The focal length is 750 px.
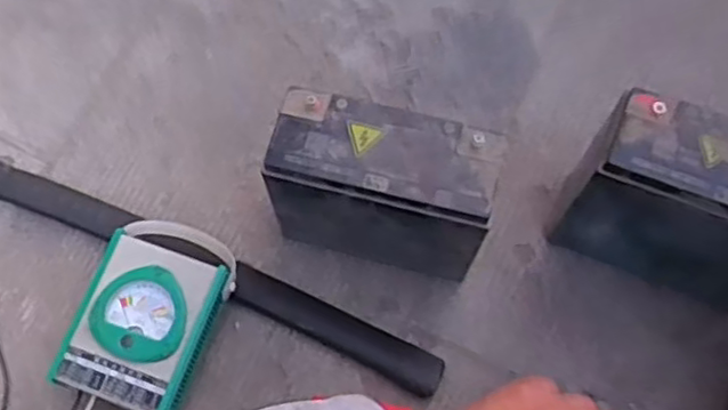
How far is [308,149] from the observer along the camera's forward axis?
56.4 cm

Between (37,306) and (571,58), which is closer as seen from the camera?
(37,306)

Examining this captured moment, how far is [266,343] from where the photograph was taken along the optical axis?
0.681 metres

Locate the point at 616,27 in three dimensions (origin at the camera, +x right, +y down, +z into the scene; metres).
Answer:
(0.255, -0.178, 0.798)

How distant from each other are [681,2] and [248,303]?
1.773 feet

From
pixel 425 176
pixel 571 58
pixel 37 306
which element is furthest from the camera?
pixel 571 58

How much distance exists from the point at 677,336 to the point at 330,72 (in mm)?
417

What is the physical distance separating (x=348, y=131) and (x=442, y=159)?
7.3 cm

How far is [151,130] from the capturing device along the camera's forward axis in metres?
0.757

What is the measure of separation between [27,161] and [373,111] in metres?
0.386

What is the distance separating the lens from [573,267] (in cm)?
71.6

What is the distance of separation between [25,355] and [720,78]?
2.426 ft

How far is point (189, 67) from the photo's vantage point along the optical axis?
0.782m

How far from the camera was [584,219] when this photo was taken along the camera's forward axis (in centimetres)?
65.8

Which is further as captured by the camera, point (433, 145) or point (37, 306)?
point (37, 306)

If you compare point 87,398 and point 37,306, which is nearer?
point 87,398

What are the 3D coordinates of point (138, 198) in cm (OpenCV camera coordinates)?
(-22.5, -0.7, 73.5)

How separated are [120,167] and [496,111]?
38.6 centimetres

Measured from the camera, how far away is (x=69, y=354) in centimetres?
60.9

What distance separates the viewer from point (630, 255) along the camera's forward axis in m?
0.679

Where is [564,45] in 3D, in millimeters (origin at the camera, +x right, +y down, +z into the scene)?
(200, -160, 786)

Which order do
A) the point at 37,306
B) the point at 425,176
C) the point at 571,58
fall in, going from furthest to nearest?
the point at 571,58 > the point at 37,306 > the point at 425,176

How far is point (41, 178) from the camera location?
72.1cm
